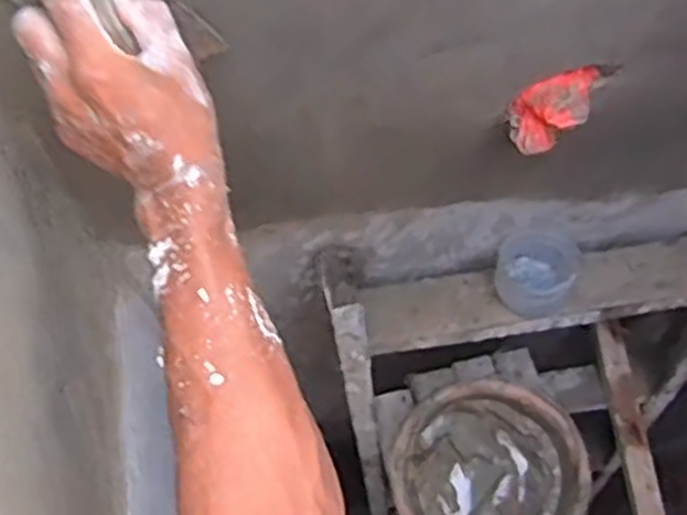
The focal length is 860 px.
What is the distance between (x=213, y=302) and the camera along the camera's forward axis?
1.470ft

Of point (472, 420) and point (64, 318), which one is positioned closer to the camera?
point (64, 318)

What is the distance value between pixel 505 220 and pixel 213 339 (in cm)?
59.4

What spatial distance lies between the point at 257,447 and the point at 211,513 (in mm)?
38

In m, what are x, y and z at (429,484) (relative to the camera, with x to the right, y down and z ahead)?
(0.122, 0.322, 1.221)

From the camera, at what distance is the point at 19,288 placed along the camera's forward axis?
0.574m

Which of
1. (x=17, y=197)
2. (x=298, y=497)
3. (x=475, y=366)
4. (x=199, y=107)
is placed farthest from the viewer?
(x=475, y=366)

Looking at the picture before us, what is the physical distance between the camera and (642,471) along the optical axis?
1352mm

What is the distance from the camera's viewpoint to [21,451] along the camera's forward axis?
0.541 metres

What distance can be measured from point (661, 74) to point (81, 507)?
558mm

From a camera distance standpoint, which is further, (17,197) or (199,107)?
(17,197)

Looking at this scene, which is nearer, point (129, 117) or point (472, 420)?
point (129, 117)

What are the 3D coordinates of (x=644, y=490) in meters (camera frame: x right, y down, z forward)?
(0.471, 0.364, 1.352)

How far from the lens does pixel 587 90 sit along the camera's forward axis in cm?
66.8

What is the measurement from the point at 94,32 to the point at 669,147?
58.6 cm

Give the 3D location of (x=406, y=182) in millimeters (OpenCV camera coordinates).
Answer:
(60, -71, 821)

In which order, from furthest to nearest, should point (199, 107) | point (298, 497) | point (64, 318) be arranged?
1. point (64, 318)
2. point (199, 107)
3. point (298, 497)

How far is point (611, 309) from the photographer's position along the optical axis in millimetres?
1031

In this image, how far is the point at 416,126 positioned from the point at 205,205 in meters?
0.288

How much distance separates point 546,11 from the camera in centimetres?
57.5

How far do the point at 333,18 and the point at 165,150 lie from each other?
0.150m

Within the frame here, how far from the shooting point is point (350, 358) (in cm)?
103.6

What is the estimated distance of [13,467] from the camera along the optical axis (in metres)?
0.520
